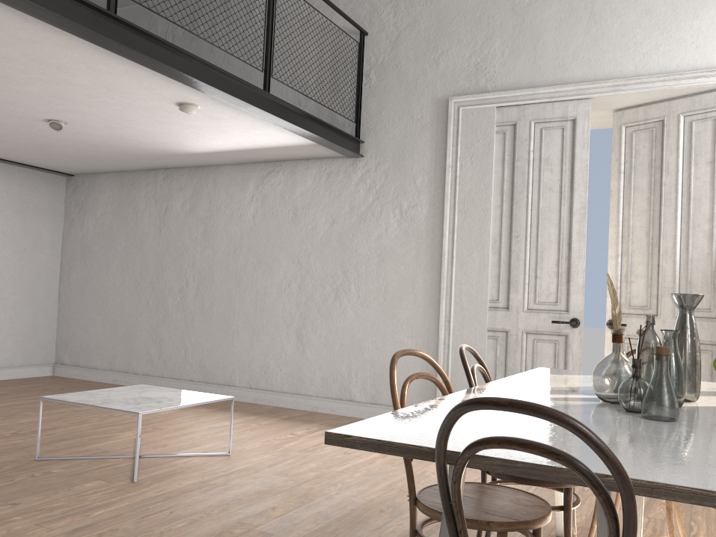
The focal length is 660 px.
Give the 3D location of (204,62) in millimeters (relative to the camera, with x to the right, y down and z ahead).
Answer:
(-995, -1338, 4336)

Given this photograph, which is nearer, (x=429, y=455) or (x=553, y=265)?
(x=429, y=455)

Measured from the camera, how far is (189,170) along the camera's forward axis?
7.33m

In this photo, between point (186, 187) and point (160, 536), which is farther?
point (186, 187)

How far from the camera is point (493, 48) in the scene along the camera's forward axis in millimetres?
5789

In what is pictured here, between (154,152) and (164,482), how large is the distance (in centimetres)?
384

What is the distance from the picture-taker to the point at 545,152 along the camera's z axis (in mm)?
5560

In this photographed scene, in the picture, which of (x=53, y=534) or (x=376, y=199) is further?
(x=376, y=199)

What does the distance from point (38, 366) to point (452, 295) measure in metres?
5.19

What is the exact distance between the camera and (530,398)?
2.24 m

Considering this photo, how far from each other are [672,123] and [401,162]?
7.47ft

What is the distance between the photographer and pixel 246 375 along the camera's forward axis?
22.3ft

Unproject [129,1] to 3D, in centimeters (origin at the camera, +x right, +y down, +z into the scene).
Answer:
(-266, -311, 781)

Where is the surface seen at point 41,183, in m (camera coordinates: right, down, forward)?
(-3.77, -1.01, 7.97)

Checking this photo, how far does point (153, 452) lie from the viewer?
4451 mm

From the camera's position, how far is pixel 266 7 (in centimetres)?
496

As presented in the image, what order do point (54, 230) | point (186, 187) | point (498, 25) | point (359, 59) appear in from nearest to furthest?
1. point (498, 25)
2. point (359, 59)
3. point (186, 187)
4. point (54, 230)

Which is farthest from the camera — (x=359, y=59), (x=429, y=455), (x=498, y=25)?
(x=359, y=59)

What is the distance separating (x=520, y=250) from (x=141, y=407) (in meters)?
3.27

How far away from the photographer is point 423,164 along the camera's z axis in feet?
19.8

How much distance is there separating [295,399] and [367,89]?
3.07 meters

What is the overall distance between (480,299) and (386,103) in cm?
205

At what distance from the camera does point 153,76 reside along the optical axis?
14.1ft
